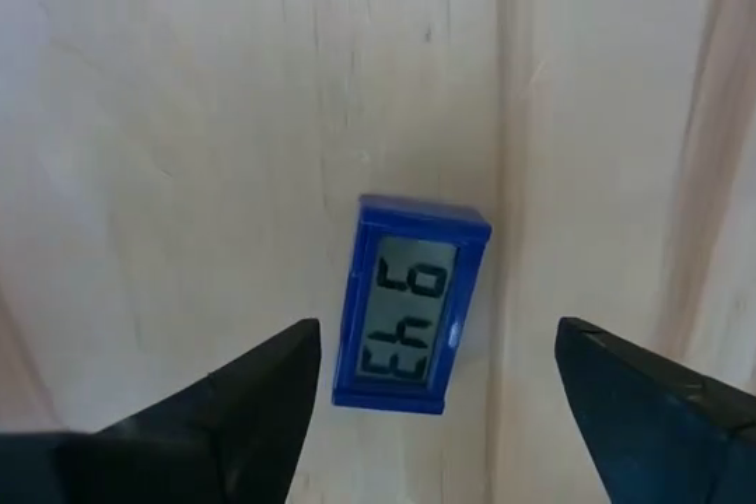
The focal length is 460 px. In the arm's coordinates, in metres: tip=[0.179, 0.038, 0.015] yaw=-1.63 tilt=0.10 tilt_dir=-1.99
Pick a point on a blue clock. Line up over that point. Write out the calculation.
Blue clock: pixel (410, 304)
Going straight down, the gripper lands at: (433, 308)
Offset right in the image ≈ -0.006 m
Offset up in the image ≈ 0.002 m
Image right, in the arm's axes = (cos(yaw), sin(yaw)) = (cos(-1.63), sin(-1.63)) = (-0.059, -0.998)
Image up, in the arm's axes = (-sin(yaw), cos(yaw)) = (0.998, -0.059)
Move = offset right × image right + offset up × image up = -0.006 × (-0.059, -0.998) + 0.002 × (0.998, -0.059) = (0.002, 0.006) m
New position = tip + move = (0.179, 0.038) + (0.002, 0.006) = (0.181, 0.044) m
Distance to move = √(0.002² + 0.006²) = 0.006 m
Lined up before the move (within 0.02 m)? 0.006 < 0.02, so yes
